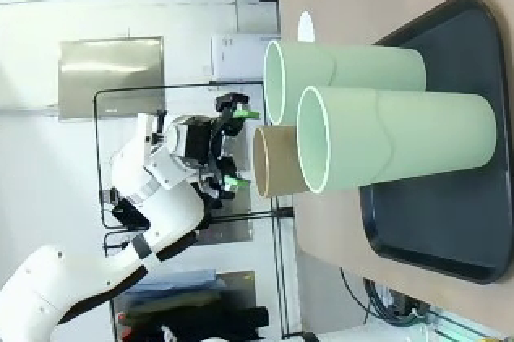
Lengthwise, the mint cup at column 364, row 136 comes in at around 17.3 cm.
The tan cup at column 278, row 167 is at a depth of 66.7 cm.
In camera coordinates, the mint cup at column 364, row 136 has a depth of 44.5 cm.
